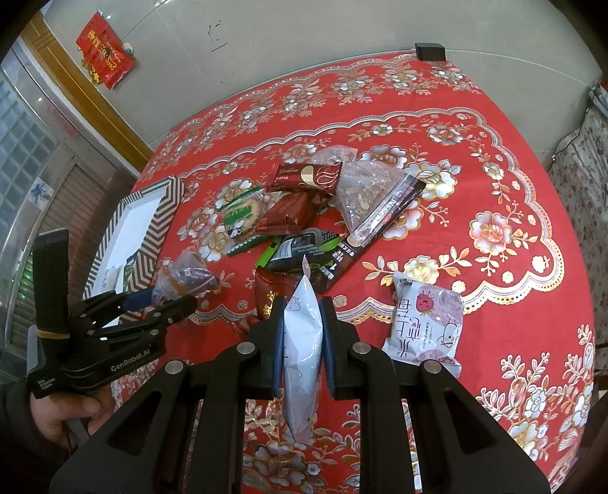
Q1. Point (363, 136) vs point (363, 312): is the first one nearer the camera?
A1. no

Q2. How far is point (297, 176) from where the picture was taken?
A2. 8.8 inches

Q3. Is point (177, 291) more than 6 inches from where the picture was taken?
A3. yes

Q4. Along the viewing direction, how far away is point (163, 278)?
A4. 8.1 inches

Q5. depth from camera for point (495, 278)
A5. 5.8 inches

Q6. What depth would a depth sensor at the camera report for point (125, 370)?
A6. 4.2 inches

